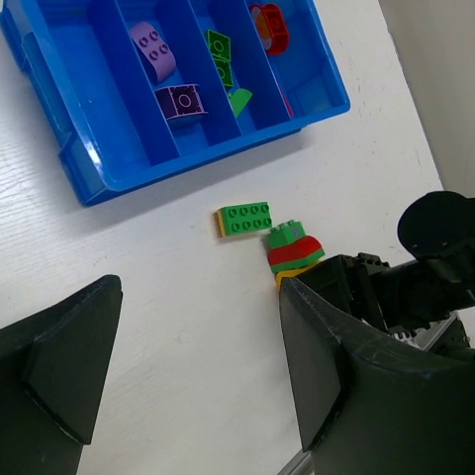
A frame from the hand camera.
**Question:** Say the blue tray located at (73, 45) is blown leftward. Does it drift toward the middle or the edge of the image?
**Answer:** the edge

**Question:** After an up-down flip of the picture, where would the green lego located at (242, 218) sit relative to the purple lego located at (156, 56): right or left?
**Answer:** right

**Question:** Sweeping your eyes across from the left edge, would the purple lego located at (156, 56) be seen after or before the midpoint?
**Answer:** before

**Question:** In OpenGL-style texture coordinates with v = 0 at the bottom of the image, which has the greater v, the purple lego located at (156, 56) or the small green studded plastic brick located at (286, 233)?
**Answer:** the purple lego

